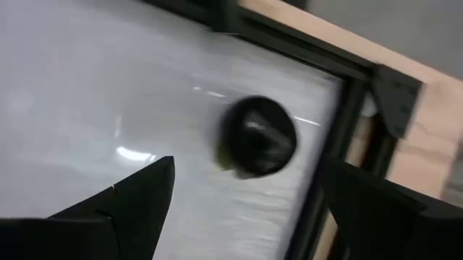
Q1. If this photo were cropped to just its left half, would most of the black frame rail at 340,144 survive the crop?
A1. no

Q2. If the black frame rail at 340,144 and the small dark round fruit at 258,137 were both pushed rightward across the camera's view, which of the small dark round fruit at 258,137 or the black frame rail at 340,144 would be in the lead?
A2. the black frame rail

